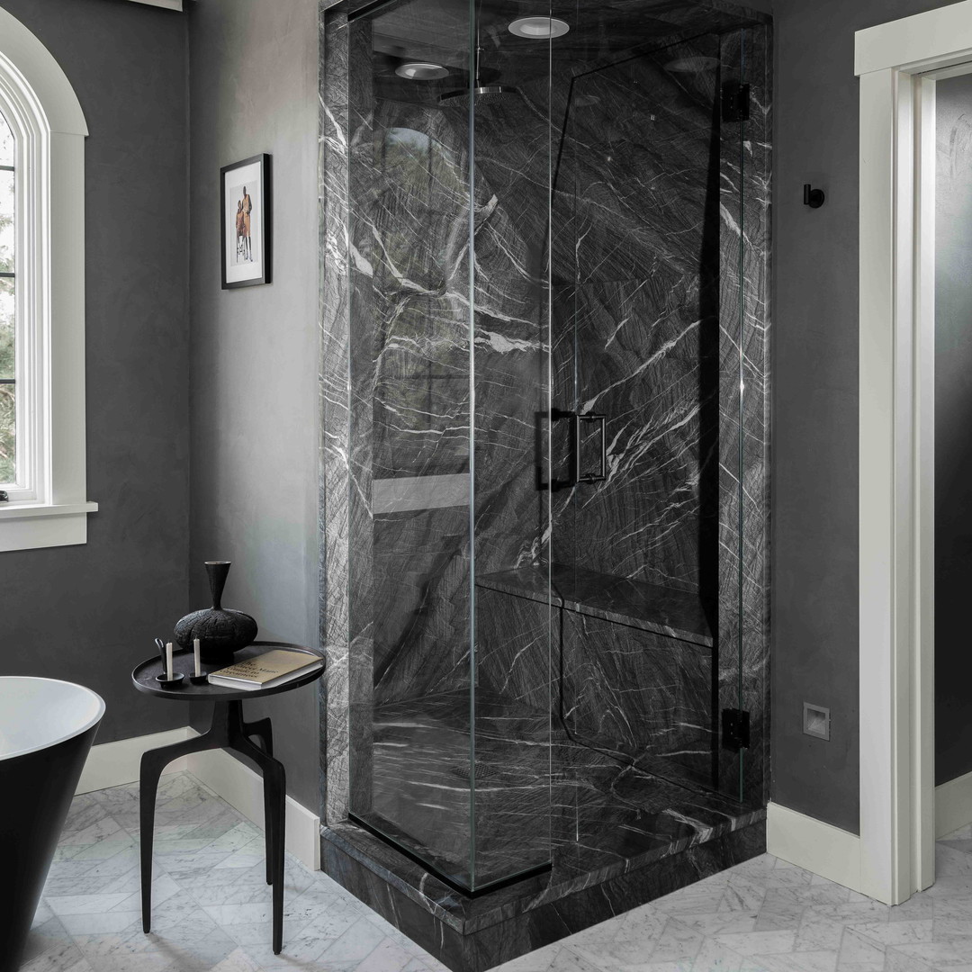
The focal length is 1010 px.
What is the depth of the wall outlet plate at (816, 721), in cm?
274.0
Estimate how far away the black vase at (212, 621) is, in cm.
247.1
